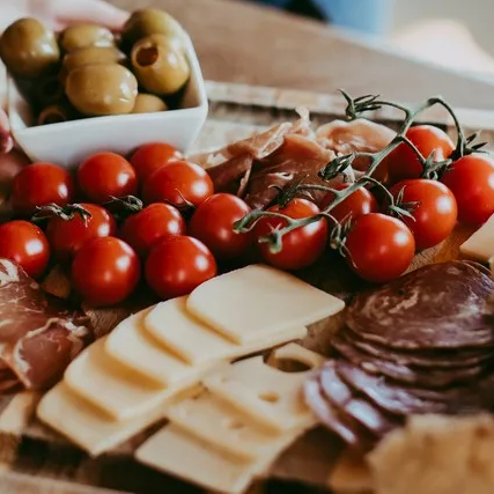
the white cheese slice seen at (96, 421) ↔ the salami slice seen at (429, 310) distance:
148 millimetres
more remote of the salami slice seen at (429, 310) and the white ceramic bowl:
The white ceramic bowl
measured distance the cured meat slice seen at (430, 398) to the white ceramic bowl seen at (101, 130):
244 millimetres
